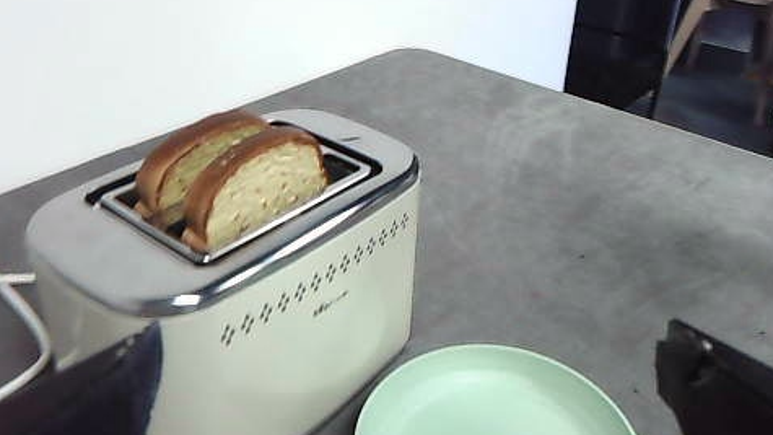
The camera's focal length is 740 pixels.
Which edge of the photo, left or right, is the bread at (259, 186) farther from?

right

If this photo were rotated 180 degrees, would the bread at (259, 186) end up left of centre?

no

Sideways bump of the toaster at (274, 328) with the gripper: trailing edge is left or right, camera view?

right

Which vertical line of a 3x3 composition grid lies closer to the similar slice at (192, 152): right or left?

left

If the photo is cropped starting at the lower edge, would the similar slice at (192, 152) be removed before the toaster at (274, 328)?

no

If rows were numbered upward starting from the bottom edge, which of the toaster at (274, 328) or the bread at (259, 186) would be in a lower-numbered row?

the toaster

